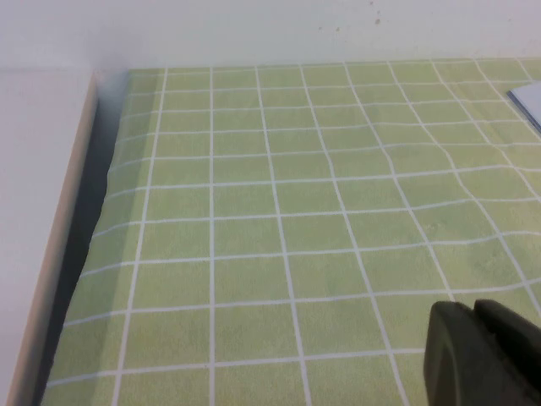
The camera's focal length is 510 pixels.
1. Is the surface at 269,167 nearer to the camera than the surface at 246,106, or the other way round?
the surface at 269,167
2. Determine the distance from the surface at 407,183 to the white panel at 33,212. I need it in cm. Roughly is fine. Spell it out.
twenty-nine centimetres
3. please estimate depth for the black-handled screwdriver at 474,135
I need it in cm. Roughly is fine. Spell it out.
can't see any black-handled screwdriver
